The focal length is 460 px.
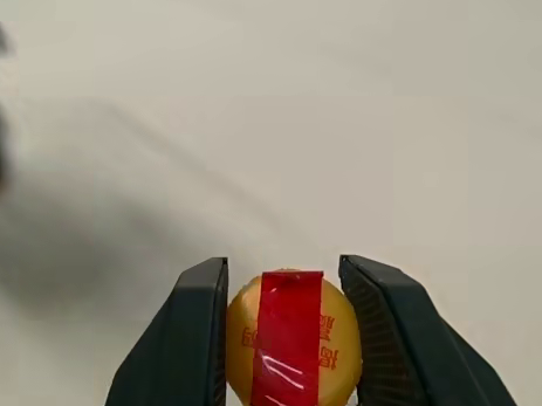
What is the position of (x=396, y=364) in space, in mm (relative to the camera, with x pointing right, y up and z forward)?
(19, -24, 69)

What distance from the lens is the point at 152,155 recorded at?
0.27 meters

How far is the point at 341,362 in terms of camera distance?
3.00 inches

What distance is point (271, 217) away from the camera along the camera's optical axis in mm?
227

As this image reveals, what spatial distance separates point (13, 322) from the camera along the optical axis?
7.58 inches

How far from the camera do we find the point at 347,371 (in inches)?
3.00

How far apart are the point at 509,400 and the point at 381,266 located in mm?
35

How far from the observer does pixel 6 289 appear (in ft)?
0.68

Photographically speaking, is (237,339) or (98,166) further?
(98,166)

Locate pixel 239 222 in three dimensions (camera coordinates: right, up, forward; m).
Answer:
(-0.015, -0.010, 0.225)

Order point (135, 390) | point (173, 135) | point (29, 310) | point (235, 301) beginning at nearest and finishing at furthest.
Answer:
point (135, 390)
point (235, 301)
point (29, 310)
point (173, 135)

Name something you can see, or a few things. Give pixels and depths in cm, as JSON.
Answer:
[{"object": "yellow cap", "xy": [293, 355], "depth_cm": 7.5}]

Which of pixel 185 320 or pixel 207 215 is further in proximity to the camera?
pixel 207 215

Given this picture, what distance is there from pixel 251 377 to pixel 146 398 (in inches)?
0.84

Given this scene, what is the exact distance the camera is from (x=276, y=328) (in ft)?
0.26

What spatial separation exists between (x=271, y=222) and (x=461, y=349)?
158 millimetres

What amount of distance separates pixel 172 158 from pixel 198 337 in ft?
0.69

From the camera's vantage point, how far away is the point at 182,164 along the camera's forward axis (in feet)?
0.86
